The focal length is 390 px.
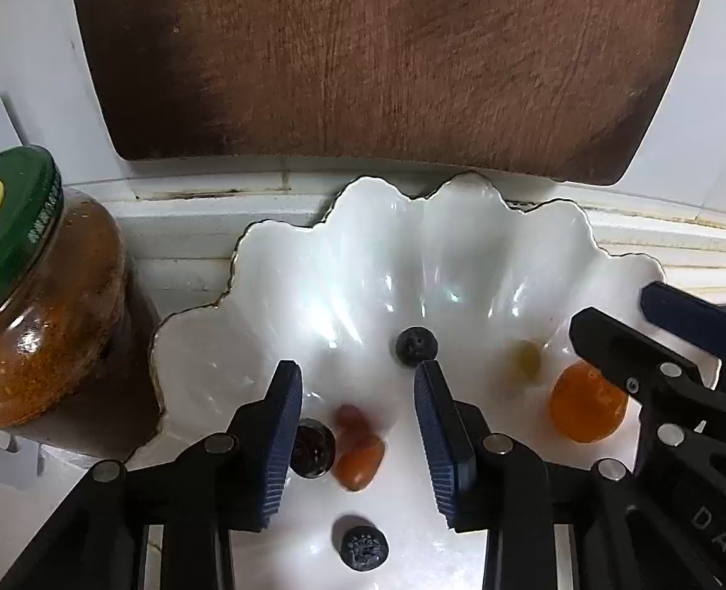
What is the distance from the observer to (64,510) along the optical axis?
0.171ft

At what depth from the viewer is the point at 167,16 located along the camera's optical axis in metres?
0.11

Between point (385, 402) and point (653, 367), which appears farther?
point (385, 402)

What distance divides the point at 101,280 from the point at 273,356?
0.09 m

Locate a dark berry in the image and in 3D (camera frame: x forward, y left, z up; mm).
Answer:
(312, 449), at (160, 22, -68)

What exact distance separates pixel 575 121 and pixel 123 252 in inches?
7.89

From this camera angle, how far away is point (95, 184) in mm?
208

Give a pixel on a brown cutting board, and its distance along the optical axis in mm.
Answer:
(394, 0), 110 mm

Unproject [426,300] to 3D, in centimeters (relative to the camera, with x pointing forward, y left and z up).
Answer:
(22.1, -3.7, -0.3)

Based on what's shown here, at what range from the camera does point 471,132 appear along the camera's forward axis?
156 millimetres

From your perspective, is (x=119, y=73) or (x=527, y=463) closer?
(x=527, y=463)

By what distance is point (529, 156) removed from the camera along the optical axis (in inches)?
6.51

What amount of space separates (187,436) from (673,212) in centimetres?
36.7

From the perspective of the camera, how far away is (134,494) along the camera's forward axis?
0.07m

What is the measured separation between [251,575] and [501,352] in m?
0.18

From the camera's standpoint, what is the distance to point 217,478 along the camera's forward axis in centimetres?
7.0

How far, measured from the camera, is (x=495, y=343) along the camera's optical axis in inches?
8.63

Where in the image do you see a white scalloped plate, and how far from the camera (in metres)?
[350, 247], 0.199 metres

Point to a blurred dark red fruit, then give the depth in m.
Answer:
(353, 418), 0.188 m

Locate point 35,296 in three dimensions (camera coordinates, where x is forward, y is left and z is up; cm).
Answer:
(8.7, 10.0, -0.2)

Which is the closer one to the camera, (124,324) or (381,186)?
(124,324)
